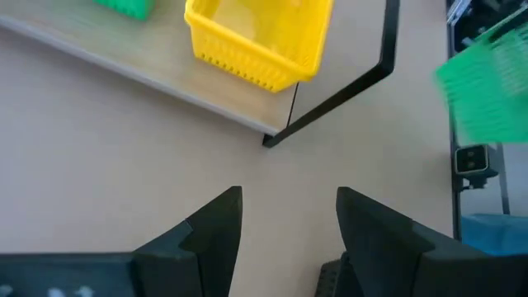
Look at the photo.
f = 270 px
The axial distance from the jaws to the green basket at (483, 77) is 16.9 centimeters.
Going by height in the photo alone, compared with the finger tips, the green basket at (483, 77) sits higher.
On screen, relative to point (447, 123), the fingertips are lower.
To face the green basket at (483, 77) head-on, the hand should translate 19.9 centimeters right and 3.5 centimeters up.
